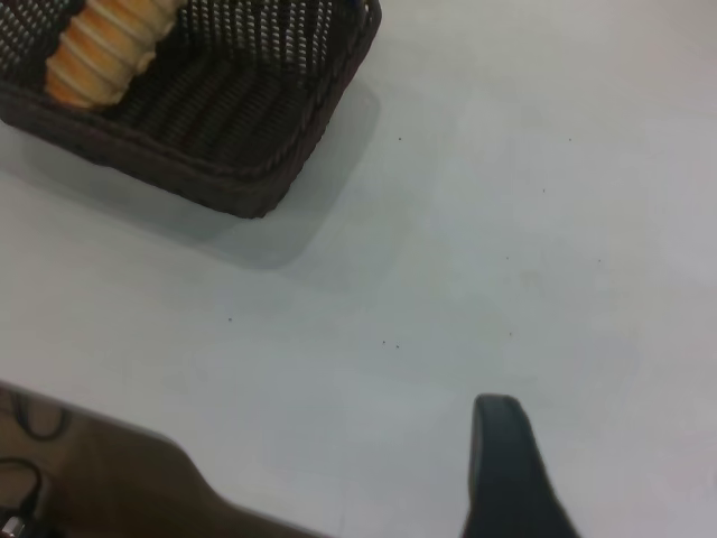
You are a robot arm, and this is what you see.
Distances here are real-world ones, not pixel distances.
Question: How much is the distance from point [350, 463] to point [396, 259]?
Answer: Around 5.9 in

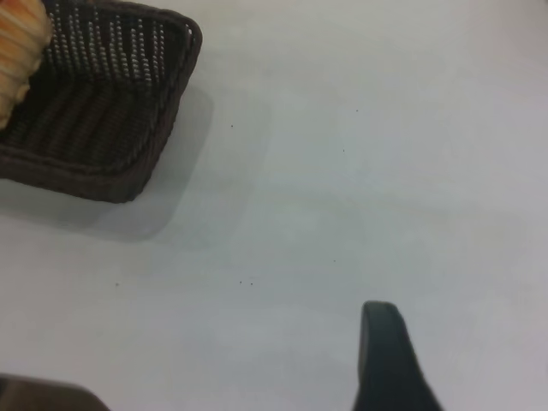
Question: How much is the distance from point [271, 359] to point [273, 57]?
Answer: Around 13.7 in

